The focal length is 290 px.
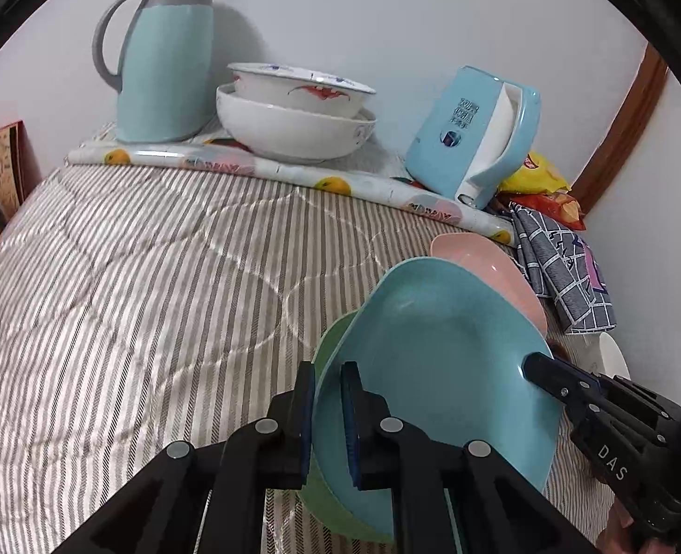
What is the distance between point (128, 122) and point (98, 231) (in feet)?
0.550

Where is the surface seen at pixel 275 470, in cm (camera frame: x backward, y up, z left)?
(-6.0, -5.0, 1.6)

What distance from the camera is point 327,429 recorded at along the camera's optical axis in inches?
4.29

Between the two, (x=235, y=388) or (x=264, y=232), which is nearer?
(x=235, y=388)

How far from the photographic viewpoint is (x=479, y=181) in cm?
32.0

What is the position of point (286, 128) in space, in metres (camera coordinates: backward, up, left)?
(-0.242, 0.141, 0.049)

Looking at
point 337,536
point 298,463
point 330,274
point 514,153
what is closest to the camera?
point 298,463

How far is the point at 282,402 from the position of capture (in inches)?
3.42

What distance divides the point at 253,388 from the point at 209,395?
2.7cm

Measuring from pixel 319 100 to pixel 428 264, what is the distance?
196mm

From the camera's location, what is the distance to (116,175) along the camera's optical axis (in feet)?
0.740

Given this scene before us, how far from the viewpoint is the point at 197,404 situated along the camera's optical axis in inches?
5.39

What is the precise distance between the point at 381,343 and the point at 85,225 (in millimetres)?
266

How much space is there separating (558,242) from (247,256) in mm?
435

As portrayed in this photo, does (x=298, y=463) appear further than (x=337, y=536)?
No

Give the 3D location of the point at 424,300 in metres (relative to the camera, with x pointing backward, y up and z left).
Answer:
(-0.169, -0.014, -0.051)

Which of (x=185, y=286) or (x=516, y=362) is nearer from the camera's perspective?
(x=516, y=362)

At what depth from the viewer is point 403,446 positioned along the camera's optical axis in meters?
0.064

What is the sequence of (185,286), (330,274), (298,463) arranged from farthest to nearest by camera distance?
(330,274) > (185,286) > (298,463)

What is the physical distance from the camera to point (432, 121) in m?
0.346

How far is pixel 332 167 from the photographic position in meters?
0.312

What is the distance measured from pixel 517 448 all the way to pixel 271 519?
5.86 inches

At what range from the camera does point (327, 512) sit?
3.74 inches
